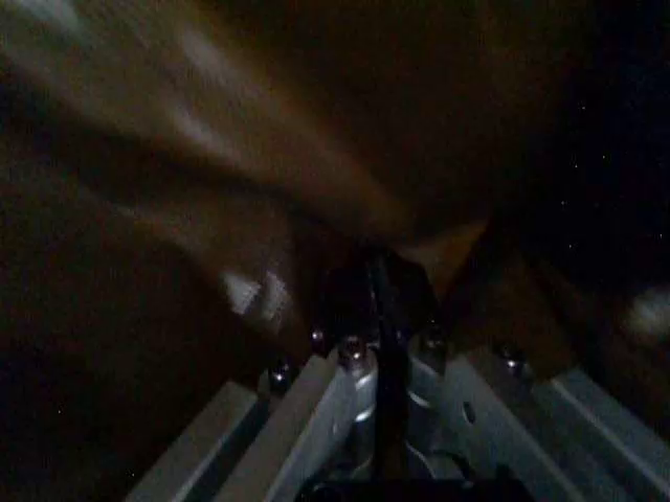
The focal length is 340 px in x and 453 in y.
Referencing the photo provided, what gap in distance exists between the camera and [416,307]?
109 mm

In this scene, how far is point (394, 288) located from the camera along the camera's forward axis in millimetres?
114

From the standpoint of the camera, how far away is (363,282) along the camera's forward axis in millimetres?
118
